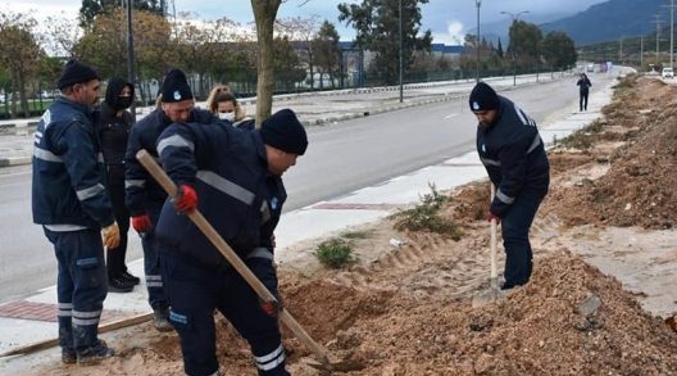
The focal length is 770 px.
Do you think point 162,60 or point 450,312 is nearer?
point 450,312

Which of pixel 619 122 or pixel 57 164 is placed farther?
pixel 619 122

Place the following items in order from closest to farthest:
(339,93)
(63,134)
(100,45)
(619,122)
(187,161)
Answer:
(187,161), (63,134), (619,122), (100,45), (339,93)

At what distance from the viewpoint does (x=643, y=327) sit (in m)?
4.55

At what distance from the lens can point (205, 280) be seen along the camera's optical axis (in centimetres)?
359

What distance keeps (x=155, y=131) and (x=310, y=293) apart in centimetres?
178

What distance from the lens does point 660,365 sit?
4.18m

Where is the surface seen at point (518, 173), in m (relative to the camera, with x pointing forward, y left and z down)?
(5.52, -1.29, -0.10)

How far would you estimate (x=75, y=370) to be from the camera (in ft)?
15.6

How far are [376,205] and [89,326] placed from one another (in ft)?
19.4

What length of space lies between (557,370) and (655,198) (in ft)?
18.2

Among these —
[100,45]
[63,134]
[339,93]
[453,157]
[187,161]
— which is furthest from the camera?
[339,93]

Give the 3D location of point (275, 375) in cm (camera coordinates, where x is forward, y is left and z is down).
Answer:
(390, 32, 94)

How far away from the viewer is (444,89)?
225 ft

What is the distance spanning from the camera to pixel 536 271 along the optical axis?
5.21m

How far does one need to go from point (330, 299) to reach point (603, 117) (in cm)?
2180

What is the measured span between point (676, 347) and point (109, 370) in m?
3.41

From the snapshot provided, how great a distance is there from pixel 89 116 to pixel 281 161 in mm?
1770

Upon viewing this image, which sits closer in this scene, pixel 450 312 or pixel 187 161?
pixel 187 161

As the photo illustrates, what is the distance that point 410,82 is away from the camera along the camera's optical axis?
3078 inches

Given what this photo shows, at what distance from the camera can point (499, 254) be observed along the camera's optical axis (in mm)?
7324

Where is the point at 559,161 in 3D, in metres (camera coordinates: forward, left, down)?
(13.98, -4.01, -0.49)

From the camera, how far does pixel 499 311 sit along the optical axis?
4.76 meters
